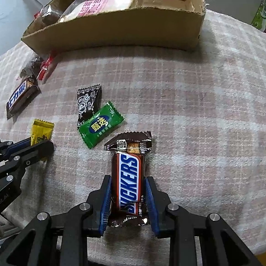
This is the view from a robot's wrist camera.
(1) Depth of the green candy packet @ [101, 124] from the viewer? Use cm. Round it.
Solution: 13cm
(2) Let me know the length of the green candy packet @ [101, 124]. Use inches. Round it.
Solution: 2in
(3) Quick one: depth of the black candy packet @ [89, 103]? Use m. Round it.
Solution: 0.14m
